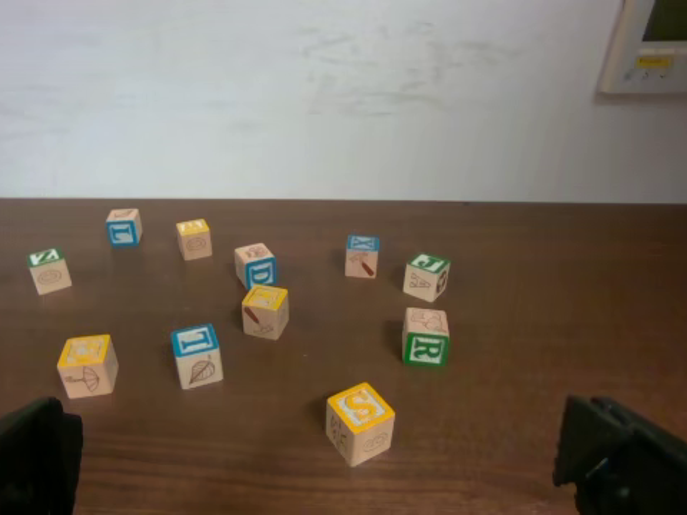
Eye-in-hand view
| more distant: point (208, 364) or point (531, 256) | Point (531, 256). |
| point (206, 106) depth estimate | 551 millimetres. |
| point (390, 261) distance from lens | 487 millimetres. |
| sensor-to-point (231, 115) distance | 558 millimetres. |
| distance from camera to point (33, 67) | 515 millimetres. |
| depth reading for point (169, 29) | 505 millimetres. |
| 3D dist point (390, 261) to point (231, 115) | 267 millimetres. |
